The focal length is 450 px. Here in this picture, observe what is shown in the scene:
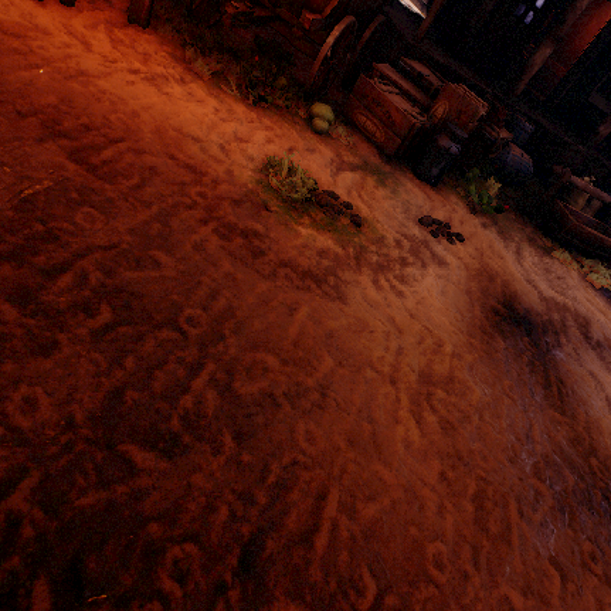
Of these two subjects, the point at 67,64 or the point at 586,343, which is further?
the point at 586,343

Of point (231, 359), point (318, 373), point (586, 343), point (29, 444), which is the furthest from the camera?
point (586, 343)

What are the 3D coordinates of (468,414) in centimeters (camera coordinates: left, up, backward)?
(-127, -85, -339)

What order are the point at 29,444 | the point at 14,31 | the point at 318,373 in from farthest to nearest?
the point at 14,31
the point at 318,373
the point at 29,444

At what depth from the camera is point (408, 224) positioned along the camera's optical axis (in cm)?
527

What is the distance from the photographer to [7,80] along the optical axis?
12.1 feet

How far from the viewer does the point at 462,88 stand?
263 inches

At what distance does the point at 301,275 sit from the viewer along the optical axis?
12.0 ft

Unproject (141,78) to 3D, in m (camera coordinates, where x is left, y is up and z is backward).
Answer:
(1.57, 2.18, -4.69)

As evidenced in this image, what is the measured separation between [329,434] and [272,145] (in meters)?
3.42

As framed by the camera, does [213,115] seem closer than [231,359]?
No

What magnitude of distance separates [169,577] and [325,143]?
5.12 m

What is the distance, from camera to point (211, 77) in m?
5.52

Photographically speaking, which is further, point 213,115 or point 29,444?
point 213,115

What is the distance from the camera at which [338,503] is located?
2.37 m

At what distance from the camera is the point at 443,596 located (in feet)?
7.43

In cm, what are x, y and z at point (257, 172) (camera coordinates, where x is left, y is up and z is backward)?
(44, 126, -448)

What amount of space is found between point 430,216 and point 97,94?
3.67m

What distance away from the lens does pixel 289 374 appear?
288 centimetres

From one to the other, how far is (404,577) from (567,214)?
683cm

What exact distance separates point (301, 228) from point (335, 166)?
1.64 metres

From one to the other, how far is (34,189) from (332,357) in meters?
2.18

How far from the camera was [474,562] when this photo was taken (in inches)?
97.8
